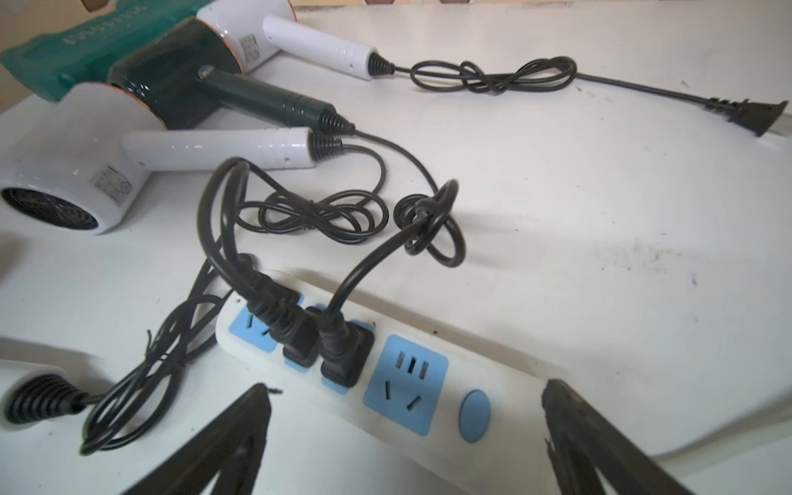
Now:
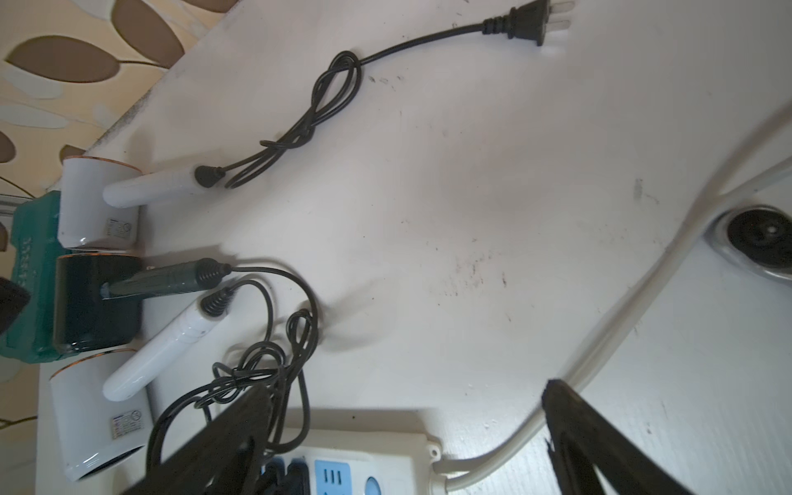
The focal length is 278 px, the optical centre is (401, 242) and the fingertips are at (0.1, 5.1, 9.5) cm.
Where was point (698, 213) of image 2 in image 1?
out of view
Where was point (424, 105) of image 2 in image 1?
[629, 124]
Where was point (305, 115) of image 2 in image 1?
[508, 75]
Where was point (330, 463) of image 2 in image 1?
[416, 347]
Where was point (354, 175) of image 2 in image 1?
[534, 135]
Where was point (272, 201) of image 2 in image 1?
[429, 113]
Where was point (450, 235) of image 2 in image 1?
[633, 218]
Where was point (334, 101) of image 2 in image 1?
[539, 80]
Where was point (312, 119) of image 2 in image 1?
[511, 81]
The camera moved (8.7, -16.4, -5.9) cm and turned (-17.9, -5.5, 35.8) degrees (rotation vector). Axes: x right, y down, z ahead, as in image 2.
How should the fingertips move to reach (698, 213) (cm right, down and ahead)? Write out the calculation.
Same point in image 1: out of view, so can't triangulate
Depth by eye ≈ 15.6 cm
Right of the camera = (x - centre x) · depth / focal length = (698 - 401) · 15.6 / 278 = 16.7 cm
Down from the camera = (y - centre y) · depth / focal length = (213 - 242) · 15.6 / 278 = -1.6 cm
From the fingertips = (right, down, depth) - fingertips = (16.7, -1.6, 15.6) - (0.1, 5.1, 9.5) = (16.6, -6.7, 6.1) cm
Would closing now pinch that exact spot? no
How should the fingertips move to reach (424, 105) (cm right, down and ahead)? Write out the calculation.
Same point in image 1: (629, 124)
Lens distortion: small
With the camera's turn undone = (629, 124) rotated by (17.9, 5.5, -35.8) degrees = (565, -201)
Shift in y = -201 - 105 = -306 px
Pixels from centre = -201 - 242 = -443 px
Depth = (focal length · move down - pixels from centre · move ahead) / shift = (278 · (-16.4) - (-443) · (-5.9)) / (-306) = (-4559.2 - 2613.7) / (-306) = -7172.9 / (-306) = 23.4 cm
Right of the camera ≈ 1.9 cm
Down from the camera ≈ -10.8 cm
From the fingertips = (right, down, depth) - fingertips = (1.9, -10.8, 23.4) - (0.1, 5.1, 9.5) = (1.8, -15.9, 13.9) cm
Would closing now pinch that exact spot? no
